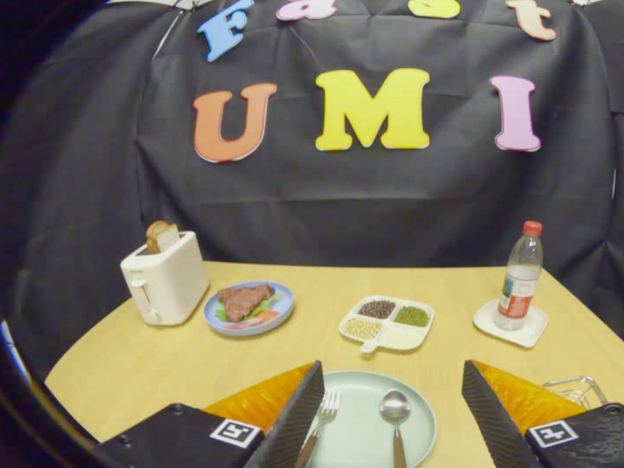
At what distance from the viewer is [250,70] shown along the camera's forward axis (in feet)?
2.571

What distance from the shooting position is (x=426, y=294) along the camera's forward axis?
0.570m

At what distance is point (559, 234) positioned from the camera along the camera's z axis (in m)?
0.663

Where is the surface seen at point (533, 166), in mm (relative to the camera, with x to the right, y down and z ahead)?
(685, -269, 670)

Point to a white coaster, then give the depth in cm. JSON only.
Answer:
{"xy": [533, 326], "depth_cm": 36.5}

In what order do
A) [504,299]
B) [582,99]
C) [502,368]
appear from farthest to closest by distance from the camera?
1. [582,99]
2. [504,299]
3. [502,368]

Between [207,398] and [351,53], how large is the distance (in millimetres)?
1023

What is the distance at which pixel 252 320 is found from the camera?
0.513 meters

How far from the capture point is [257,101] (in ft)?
2.657

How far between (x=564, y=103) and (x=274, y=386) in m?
1.100

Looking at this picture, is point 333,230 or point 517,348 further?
point 333,230

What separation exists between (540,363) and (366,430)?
29.9cm

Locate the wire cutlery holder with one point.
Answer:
[577,390]

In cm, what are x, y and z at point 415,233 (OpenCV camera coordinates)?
(31.4, -0.3, 81.4)

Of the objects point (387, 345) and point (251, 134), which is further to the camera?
point (251, 134)

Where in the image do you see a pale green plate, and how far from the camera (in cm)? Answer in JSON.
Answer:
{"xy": [360, 445], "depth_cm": 23.4}

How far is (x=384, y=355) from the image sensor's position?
0.406m

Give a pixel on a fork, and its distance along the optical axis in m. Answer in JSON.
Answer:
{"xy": [314, 435], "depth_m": 0.255}

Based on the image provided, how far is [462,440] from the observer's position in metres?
0.206

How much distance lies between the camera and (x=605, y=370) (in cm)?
19.7

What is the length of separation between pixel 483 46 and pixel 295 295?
1.036 metres

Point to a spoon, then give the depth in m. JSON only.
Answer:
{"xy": [396, 437], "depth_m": 0.235}
